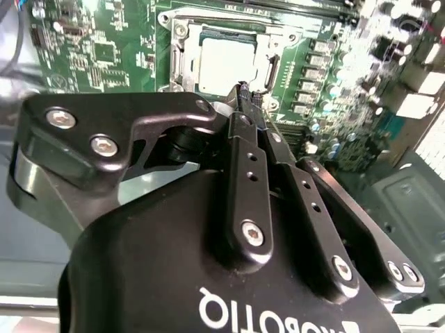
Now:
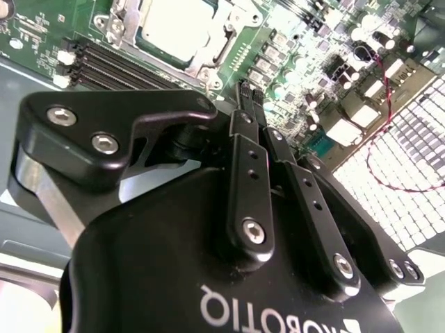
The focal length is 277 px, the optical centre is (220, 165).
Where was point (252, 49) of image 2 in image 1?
[297, 64]
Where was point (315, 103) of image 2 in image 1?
[374, 88]
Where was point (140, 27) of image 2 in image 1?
[196, 83]
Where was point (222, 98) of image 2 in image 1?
[283, 115]
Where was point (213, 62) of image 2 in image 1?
[265, 88]
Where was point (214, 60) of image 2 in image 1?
[265, 86]
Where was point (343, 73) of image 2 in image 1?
[394, 50]
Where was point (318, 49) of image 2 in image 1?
[360, 39]
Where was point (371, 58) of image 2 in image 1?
[420, 27]
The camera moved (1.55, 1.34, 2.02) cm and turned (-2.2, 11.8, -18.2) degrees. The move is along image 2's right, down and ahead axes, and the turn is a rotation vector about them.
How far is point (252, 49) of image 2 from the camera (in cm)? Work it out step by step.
In image 1: (297, 64)
Lens distortion: small
Corrected for the turn = (297, 64) rotated by (2.2, -11.8, 18.2) degrees = (268, 76)
Disparity in y = 76 - 49 = 27 px
Pixels from centre = 76 - 165 = -89 px
Depth = (focal length * move down - pixels from centre * move ahead) / disparity = (277 * 1.34 - (-89) * 2.02) / 27 = (371.18 - (-179.78)) / 27 = 550.96 / 27 = 20.4 cm
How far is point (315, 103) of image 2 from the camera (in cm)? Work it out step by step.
In image 1: (374, 88)
Lens distortion: small
Corrected for the turn = (374, 88) rotated by (2.2, -11.8, 18.2) degrees = (324, 124)
Disparity in y = 124 - 103 = 21 px
Pixels from centre = 124 - 165 = -41 px
Depth = (focal length * move down - pixels from centre * move ahead) / disparity = (277 * 1.34 - (-41) * 2.02) / 21 = (371.18 - (-82.82)) / 21 = 454 / 21 = 21.6 cm
